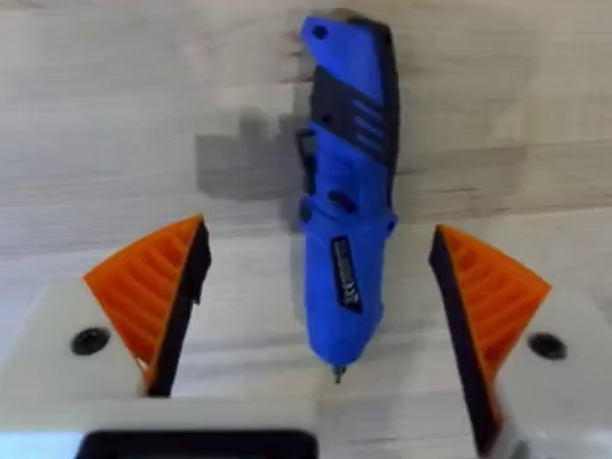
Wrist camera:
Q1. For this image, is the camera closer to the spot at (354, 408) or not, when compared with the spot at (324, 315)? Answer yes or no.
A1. No.

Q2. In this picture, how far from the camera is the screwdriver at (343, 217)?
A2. 25.5 centimeters.

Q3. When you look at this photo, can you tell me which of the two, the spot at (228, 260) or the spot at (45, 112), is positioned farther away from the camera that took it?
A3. The spot at (228, 260).

